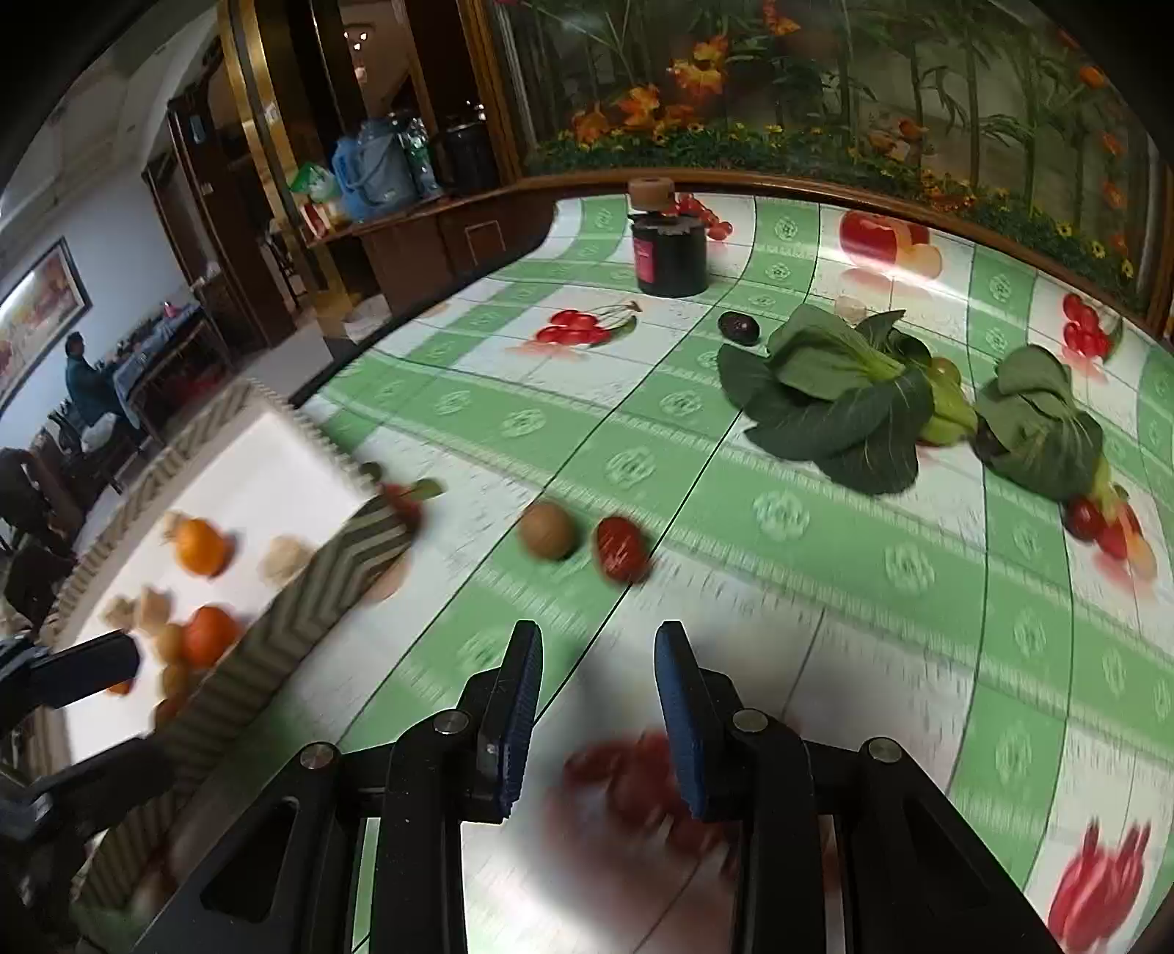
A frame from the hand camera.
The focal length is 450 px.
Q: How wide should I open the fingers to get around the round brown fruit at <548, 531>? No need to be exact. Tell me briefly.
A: I'd say 2 centimetres.
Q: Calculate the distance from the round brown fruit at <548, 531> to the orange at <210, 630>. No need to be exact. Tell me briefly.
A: That's roughly 16 centimetres.
